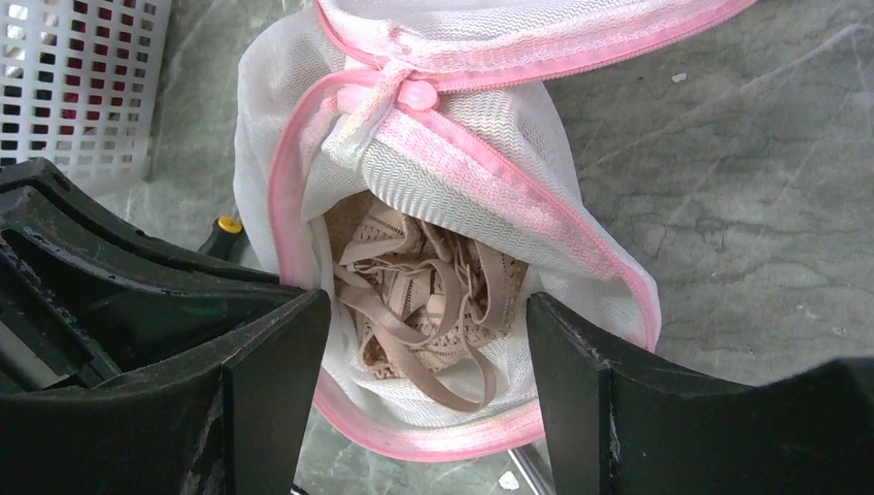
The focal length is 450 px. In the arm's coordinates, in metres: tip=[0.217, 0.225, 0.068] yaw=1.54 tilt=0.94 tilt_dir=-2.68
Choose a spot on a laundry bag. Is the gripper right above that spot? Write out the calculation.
Laundry bag: pixel (413, 211)
Going straight down, the gripper lands at: (459, 292)
Gap right in the image ~ 0.004 m
Gap up in the image ~ 0.030 m
Image right, in the arm's axes = (cos(yaw), sin(yaw)) = (cos(1.54), sin(1.54)) = (0.031, 1.000)
Image up, in the arm's axes = (-sin(yaw), cos(yaw)) = (-1.000, 0.031)
Move = gap right * image right + gap up * image up = 0.004 * (0.031, 1.000) + 0.030 * (-1.000, 0.031) = (-0.030, 0.005) m
Goal = tip + move = (0.217, 0.225) + (-0.030, 0.005) = (0.187, 0.230) m
Distance to move = sqrt((-0.030)**2 + 0.005**2) = 0.030 m
Lined up (within 0.02 m)? 0.030 >= 0.02, so no
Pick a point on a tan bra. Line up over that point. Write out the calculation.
Tan bra: pixel (429, 286)
Going straight down, the gripper lands at: (459, 292)
Gap right in the image ~ -0.016 m
Gap up in the image ~ 0.001 m
Image right, in the arm's axes = (cos(yaw), sin(yaw)) = (cos(1.54), sin(1.54)) = (0.031, 1.000)
Image up, in the arm's axes = (-sin(yaw), cos(yaw)) = (-1.000, 0.031)
Move = gap right * image right + gap up * image up = -0.016 * (0.031, 1.000) + 0.001 * (-1.000, 0.031) = (-0.001, -0.016) m
Goal = tip + move = (0.217, 0.225) + (-0.001, -0.016) = (0.216, 0.209) m
Distance to move = sqrt((-0.001)**2 + (-0.016)**2) = 0.016 m
Lined up before moving (within 0.02 m)? 0.016 < 0.02, so yes
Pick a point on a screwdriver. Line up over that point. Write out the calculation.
Screwdriver: pixel (223, 236)
Going straight down, the gripper lands at: (459, 292)
Gap right in the image ~ -0.184 m
Gap up in the image ~ 0.015 m
Image right, in the arm's axes = (cos(yaw), sin(yaw)) = (cos(1.54), sin(1.54)) = (0.031, 1.000)
Image up, in the arm's axes = (-sin(yaw), cos(yaw)) = (-1.000, 0.031)
Move = gap right * image right + gap up * image up = -0.184 * (0.031, 1.000) + 0.015 * (-1.000, 0.031) = (-0.021, -0.184) m
Goal = tip + move = (0.217, 0.225) + (-0.021, -0.184) = (0.196, 0.041) m
Distance to move = sqrt((-0.021)**2 + (-0.184)**2) = 0.185 m
Lined up before moving (within 0.02 m)? 0.185 >= 0.02, so no
